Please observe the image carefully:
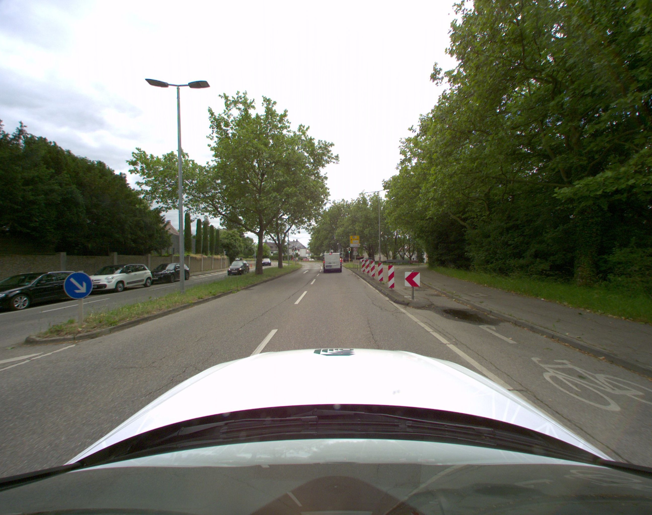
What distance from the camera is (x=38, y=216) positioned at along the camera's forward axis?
42.3 ft

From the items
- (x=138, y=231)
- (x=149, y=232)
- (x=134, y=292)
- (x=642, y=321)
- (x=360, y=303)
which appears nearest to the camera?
(x=642, y=321)

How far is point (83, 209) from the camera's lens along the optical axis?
50.9ft

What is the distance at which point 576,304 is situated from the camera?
6.46 m

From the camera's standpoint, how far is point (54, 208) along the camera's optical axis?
13767 mm

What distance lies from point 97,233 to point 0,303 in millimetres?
9792

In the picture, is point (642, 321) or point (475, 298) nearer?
point (642, 321)

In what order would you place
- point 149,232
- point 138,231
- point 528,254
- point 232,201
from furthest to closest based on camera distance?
point 149,232, point 138,231, point 232,201, point 528,254

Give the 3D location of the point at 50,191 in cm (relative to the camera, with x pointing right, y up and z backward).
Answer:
(-1552, 354, -1353)

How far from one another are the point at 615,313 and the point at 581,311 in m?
0.57

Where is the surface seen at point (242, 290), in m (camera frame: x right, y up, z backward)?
(-4.51, -1.74, -12.48)

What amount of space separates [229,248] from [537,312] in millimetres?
51679

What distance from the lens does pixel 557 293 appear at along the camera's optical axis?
7233 millimetres

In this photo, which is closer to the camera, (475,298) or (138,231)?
(475,298)

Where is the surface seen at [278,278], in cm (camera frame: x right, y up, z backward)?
(-419, -180, -1960)

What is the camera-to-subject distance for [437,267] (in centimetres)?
2129

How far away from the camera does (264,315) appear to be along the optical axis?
6.66 metres

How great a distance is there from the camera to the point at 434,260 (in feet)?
77.9

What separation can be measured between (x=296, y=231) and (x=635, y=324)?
31.6 meters

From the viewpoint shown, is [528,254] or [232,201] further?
[232,201]

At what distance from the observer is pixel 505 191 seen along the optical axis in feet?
56.2

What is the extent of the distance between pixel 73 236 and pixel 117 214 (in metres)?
3.09

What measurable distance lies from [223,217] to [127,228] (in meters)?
7.12
